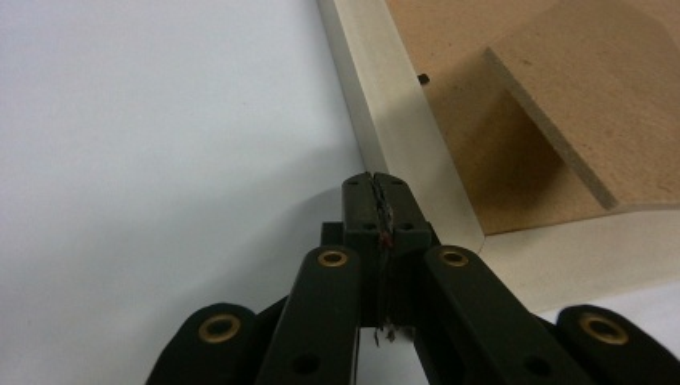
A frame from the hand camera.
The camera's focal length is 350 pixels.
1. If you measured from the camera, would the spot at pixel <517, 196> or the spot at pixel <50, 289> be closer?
the spot at pixel <50, 289>
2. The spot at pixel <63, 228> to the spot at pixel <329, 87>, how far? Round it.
about 10 cm
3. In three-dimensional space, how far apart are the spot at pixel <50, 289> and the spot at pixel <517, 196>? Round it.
about 15 cm
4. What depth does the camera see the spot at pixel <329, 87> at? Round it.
about 14 cm
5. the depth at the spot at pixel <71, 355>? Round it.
about 9 cm
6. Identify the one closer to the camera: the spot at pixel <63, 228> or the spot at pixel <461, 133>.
the spot at pixel <63, 228>
